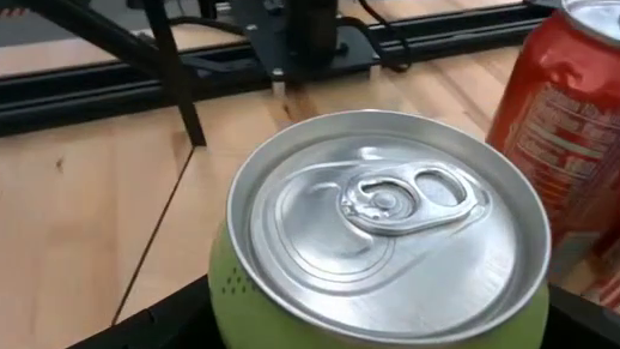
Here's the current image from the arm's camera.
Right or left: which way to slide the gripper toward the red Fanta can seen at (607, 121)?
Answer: Right
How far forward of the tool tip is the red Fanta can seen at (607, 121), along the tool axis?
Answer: About 31 mm
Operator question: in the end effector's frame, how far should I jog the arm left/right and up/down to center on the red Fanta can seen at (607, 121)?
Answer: Right 80 mm, up 38 mm
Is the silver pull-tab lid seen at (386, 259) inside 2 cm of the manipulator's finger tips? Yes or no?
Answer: No
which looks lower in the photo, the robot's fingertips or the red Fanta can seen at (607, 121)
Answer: The robot's fingertips
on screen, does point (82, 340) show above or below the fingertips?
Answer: Below
